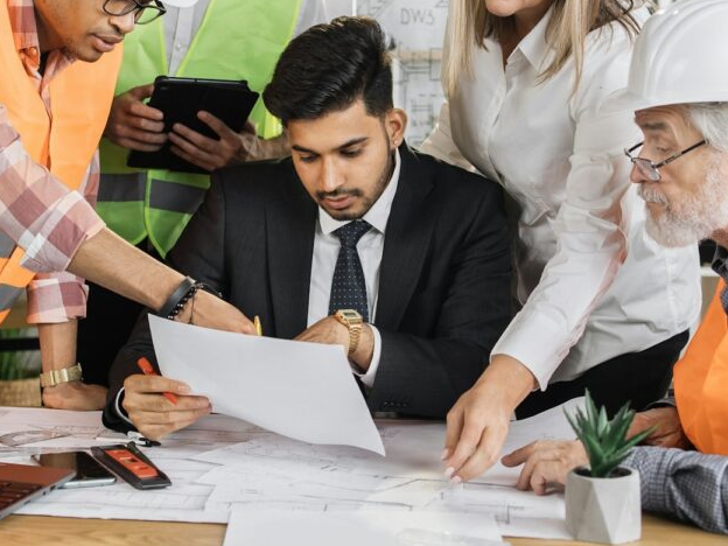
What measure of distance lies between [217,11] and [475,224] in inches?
27.9

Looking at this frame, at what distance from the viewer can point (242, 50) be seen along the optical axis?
95.8 inches

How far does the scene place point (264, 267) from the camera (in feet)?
6.92

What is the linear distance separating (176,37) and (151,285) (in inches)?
36.3

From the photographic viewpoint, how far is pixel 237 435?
172cm

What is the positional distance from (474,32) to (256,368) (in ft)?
2.76

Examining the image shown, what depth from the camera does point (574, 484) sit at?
4.26 ft

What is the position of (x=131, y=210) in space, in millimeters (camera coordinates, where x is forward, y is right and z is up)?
(2410, -463, 124)

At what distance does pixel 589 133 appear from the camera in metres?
1.86

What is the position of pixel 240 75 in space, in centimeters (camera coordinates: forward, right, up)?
(245, -25, 40)

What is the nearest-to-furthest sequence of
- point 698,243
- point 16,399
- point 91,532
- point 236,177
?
point 91,532 → point 698,243 → point 236,177 → point 16,399

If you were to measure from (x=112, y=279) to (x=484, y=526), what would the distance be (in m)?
0.62

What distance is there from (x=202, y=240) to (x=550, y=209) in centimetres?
60

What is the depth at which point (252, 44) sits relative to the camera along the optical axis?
8.01 feet

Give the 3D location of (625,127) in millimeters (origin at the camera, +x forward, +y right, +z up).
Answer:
(1820, 386, 215)

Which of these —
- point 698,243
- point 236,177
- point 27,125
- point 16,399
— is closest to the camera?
point 698,243

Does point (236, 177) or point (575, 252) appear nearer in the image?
point (575, 252)

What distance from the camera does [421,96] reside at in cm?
457

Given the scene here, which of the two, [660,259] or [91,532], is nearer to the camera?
[91,532]

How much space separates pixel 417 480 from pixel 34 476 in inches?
18.1

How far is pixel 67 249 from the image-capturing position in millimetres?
1642

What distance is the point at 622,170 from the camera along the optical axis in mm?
1847
